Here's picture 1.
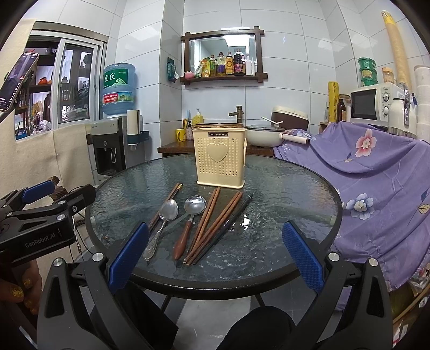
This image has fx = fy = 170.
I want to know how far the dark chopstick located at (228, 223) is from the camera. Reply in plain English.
The distance from the camera to the dark chopstick located at (228, 223) is 29.6 centimetres.
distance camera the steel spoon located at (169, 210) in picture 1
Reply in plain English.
The steel spoon located at (169, 210) in picture 1 appears at a camera distance of 31.8 centimetres.
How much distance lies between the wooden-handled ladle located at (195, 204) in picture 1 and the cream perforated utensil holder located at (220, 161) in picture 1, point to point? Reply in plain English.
The cream perforated utensil holder located at (220, 161) in picture 1 lies at a distance from the wooden-handled ladle located at (195, 204) in picture 1 of about 15.0 centimetres.
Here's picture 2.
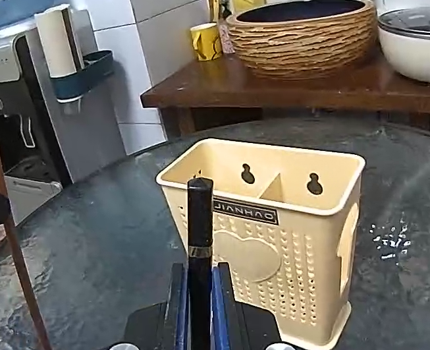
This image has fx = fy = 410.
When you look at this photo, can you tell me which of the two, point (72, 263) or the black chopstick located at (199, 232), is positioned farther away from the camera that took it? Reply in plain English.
For point (72, 263) versus the black chopstick located at (199, 232), the deeper object is point (72, 263).
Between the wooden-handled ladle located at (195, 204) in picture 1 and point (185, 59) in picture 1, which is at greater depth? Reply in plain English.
Measured from the camera, the farther of the wooden-handled ladle located at (195, 204) in picture 1 and point (185, 59) in picture 1 is point (185, 59) in picture 1.
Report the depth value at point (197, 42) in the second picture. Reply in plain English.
The distance from the camera to point (197, 42) in the second picture comes out to 119.4 centimetres.
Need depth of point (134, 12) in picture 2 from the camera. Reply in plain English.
Along the camera's viewing axis, point (134, 12) in picture 2 is 100.1 centimetres out.
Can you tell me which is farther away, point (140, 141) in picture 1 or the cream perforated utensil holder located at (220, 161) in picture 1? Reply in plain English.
Depth comparison of point (140, 141) in picture 1 and the cream perforated utensil holder located at (220, 161) in picture 1: the farther is point (140, 141) in picture 1.
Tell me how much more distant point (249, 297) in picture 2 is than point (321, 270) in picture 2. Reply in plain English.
Seen from the camera, point (249, 297) in picture 2 lies further off than point (321, 270) in picture 2 by about 6.6 centimetres.
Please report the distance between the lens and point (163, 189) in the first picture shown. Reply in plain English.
Relative to the camera, point (163, 189) in the first picture shown sits at a depth of 45.4 centimetres.
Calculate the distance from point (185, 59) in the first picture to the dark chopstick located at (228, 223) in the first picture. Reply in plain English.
The distance separating point (185, 59) in the first picture and the dark chopstick located at (228, 223) in the first picture is roughly 156.5 centimetres.
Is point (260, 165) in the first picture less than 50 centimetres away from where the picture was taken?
no
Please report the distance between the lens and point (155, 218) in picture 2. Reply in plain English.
Point (155, 218) in picture 2 appears at a camera distance of 54.5 centimetres.
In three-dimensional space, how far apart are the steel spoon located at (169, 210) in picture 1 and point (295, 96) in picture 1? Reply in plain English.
As the crow flies, the steel spoon located at (169, 210) in picture 1 to point (295, 96) in picture 1 is 141.4 centimetres.
